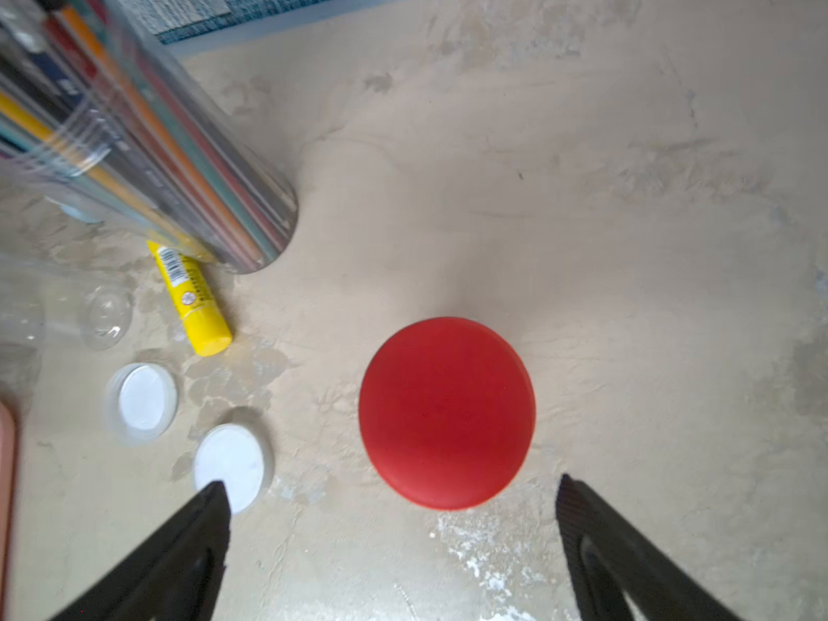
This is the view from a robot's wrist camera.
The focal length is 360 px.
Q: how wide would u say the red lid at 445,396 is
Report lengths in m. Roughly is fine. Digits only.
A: 0.07
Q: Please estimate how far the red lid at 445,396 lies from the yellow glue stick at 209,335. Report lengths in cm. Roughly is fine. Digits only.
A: 19
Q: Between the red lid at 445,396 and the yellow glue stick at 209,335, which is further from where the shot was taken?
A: yellow glue stick
